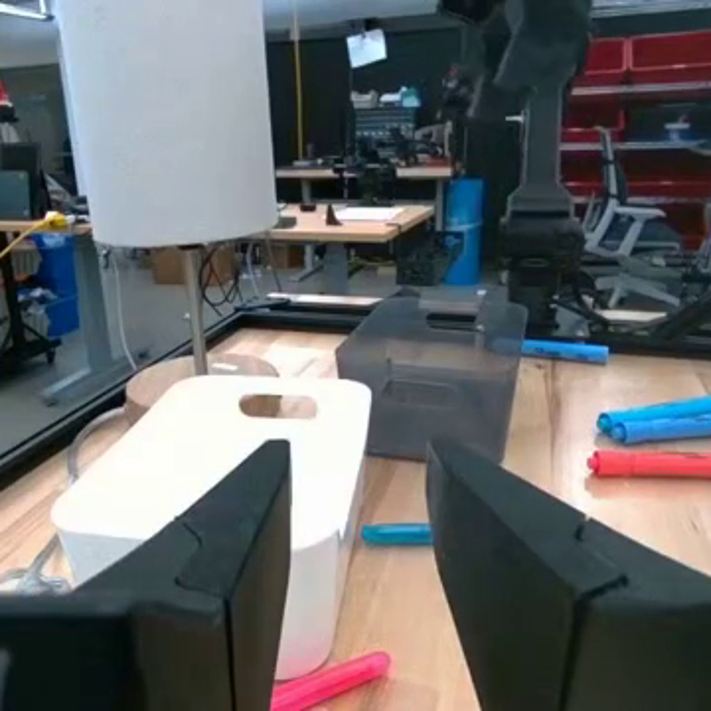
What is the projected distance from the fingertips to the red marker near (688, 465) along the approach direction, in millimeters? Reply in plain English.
Only counting the approach direction, the red marker near (688, 465) is forward of the fingertip plane by 305 mm.
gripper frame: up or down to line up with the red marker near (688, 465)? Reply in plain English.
For pointing at the red marker near (688, 465), the required vertical shift in the tool frame is down.
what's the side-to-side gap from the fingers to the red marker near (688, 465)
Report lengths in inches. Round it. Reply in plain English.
Compared with the fingertips, the red marker near (688, 465) sits off to the side by 10 in to the right.
